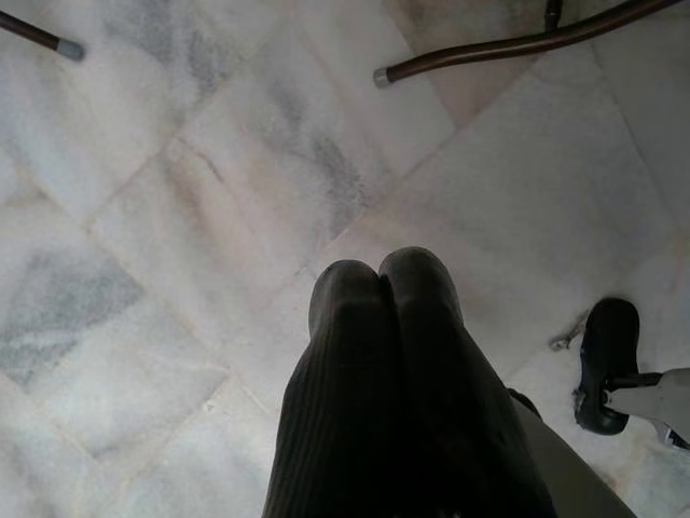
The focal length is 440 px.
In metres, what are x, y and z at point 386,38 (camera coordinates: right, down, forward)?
(0.055, -0.330, 0.648)

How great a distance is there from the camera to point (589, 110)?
2.102 feet

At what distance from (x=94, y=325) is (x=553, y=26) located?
0.797m

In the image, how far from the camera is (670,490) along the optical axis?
644 mm

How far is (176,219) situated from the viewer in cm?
66.1

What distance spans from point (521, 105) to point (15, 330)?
33.38 inches

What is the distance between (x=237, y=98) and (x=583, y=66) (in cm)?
52.0

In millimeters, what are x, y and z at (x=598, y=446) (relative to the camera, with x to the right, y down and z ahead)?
(371, 279, 643)

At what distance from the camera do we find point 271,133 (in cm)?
66.1

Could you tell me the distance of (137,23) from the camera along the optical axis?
2.196ft

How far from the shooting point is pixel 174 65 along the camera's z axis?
669mm

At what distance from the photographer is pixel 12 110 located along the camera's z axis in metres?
0.679

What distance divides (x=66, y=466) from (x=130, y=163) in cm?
48.2

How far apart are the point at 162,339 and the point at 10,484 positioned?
0.335 m

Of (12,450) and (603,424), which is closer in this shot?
(603,424)

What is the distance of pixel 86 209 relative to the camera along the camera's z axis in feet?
2.185

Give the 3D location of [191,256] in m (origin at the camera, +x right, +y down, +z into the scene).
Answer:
(-0.241, -0.004, 0.661)

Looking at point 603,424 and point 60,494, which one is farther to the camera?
point 60,494

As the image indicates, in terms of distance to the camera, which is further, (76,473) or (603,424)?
(76,473)

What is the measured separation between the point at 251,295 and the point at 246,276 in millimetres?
29

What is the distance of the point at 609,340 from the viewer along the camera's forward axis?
609 millimetres
